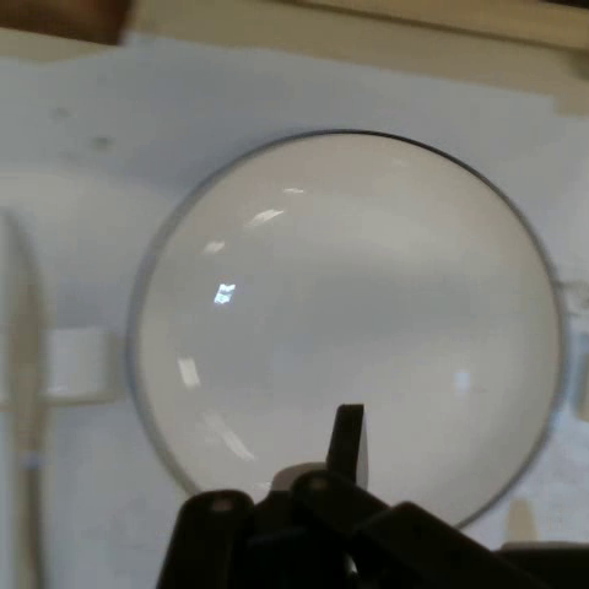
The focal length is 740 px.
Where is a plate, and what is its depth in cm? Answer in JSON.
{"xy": [344, 266], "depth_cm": 34.5}
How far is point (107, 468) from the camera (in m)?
0.326
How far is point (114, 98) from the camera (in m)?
0.380
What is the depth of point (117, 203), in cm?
36.3
